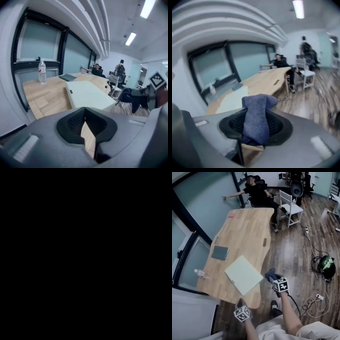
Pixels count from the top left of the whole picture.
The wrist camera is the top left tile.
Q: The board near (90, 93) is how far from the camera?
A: Somewhere near 30.4 cm.
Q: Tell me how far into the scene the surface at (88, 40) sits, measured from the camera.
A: Somewhere near 132.8 cm.
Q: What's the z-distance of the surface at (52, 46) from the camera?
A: It's about 76.1 cm away.
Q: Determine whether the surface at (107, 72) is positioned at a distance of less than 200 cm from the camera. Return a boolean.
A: false
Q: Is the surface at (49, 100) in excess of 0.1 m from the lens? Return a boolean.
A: true
